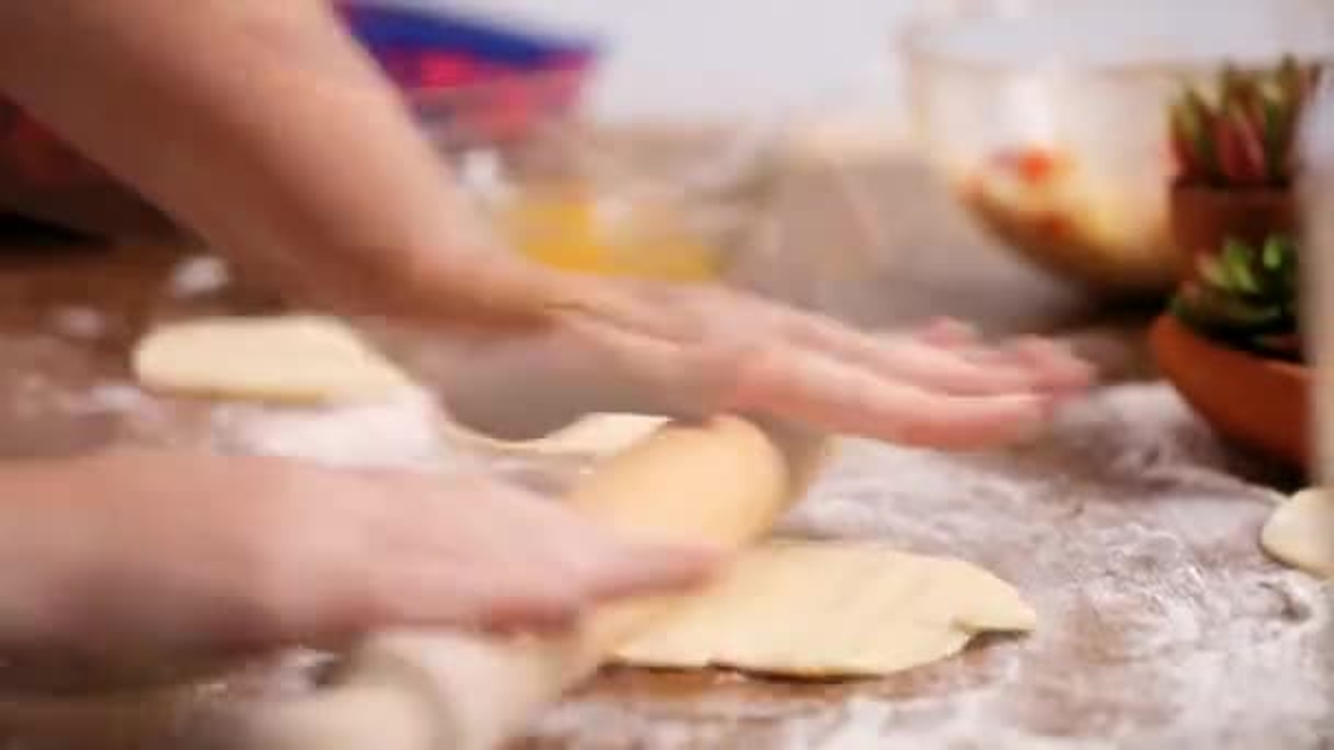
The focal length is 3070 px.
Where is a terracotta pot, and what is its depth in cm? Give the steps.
Position in the image: (1238, 391)
Edges: (1150, 332), (1308, 441)
Apparent span = √((1308 - 1150)² + (441 - 332)²) = 192 px
True span ≈ 6.5 cm
Distance from the camera = focal length · true span / apparent span = 3070 · 6.5 / 192 = 103.9 cm
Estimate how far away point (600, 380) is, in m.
0.983
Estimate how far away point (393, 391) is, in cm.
114.9
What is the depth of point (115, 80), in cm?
107.2
